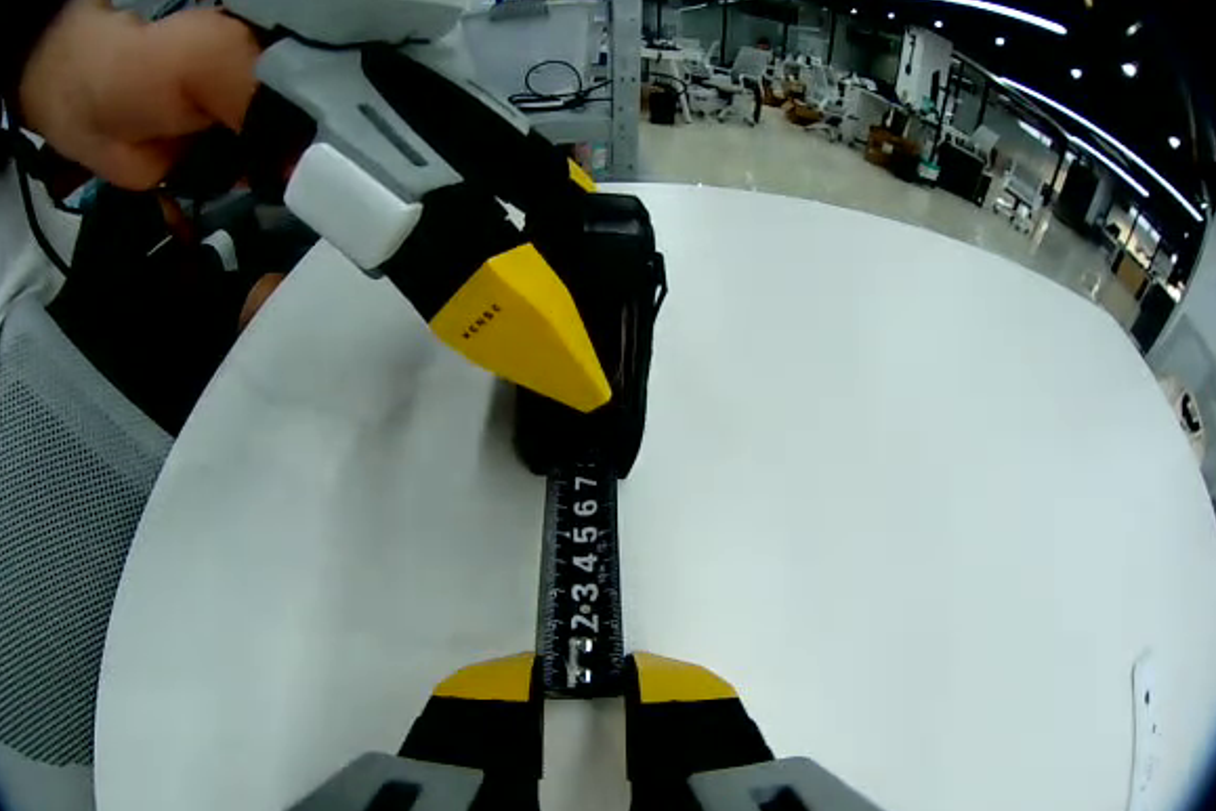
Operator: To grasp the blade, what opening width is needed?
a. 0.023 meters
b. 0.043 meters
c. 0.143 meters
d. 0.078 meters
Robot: a
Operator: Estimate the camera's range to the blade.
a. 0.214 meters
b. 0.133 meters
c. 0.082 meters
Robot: b
